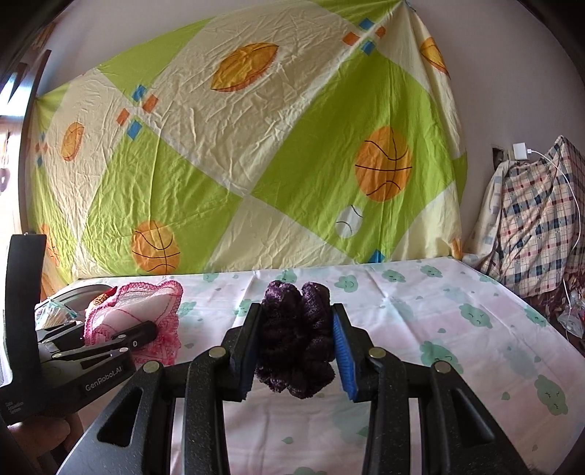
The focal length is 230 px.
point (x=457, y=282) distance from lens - 337 mm
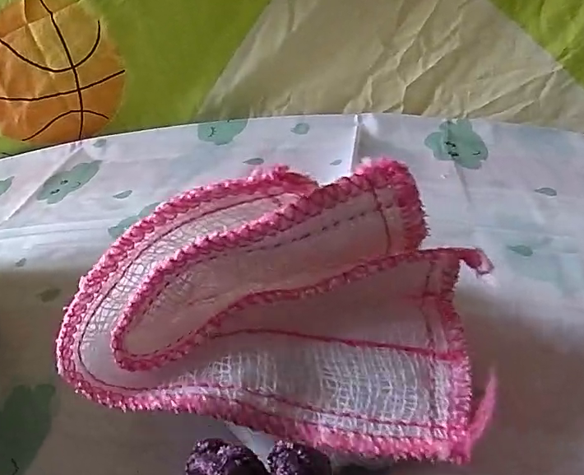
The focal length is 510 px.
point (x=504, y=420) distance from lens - 145 mm
